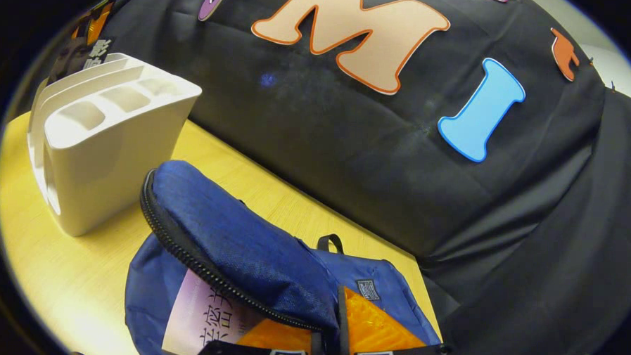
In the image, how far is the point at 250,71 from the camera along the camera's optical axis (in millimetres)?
480

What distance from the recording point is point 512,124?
394mm

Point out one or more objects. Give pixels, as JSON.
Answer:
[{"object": "pale lilac book", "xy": [198, 319]}, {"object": "blue schoolbag", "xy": [391, 294]}]

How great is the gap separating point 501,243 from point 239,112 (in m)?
0.890

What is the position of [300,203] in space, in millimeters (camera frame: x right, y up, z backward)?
(-37, -70, -532)

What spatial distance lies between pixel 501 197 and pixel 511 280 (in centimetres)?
38.2

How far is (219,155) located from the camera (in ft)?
1.710

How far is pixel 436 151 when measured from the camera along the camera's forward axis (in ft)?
1.535

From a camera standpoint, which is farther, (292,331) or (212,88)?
(212,88)

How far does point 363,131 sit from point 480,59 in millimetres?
371

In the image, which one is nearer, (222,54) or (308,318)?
(308,318)

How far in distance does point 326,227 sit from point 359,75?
394 millimetres

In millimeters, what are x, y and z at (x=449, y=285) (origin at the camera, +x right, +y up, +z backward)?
(460, -419, -594)

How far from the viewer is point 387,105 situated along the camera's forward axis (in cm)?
45.2

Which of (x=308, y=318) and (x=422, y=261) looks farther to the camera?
(x=422, y=261)

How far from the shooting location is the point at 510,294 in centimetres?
44.8

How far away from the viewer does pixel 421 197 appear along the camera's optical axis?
51.8 centimetres

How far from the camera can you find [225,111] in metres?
0.539
